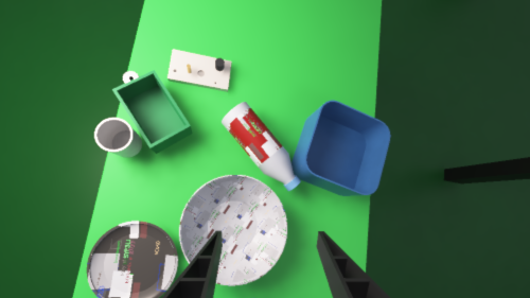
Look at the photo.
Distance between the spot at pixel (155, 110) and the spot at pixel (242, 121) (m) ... 0.17
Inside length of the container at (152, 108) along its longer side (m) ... 0.10
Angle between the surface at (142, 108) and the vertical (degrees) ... 90
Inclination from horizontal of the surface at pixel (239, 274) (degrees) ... 52
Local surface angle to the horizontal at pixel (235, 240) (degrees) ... 0
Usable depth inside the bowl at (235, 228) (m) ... 0.05
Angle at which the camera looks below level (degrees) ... 72
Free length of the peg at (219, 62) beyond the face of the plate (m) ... 0.02
